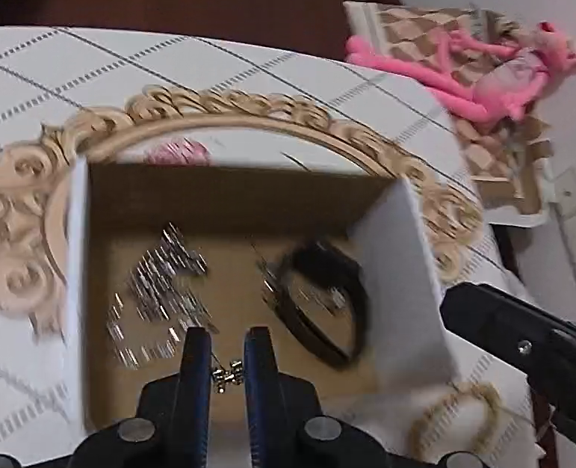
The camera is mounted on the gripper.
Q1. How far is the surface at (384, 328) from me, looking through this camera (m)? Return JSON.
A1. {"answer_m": 0.27}

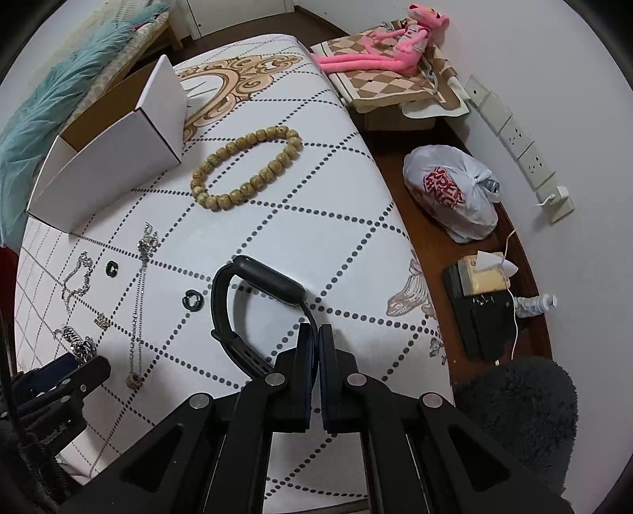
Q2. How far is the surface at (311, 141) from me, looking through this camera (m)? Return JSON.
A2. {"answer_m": 0.17}

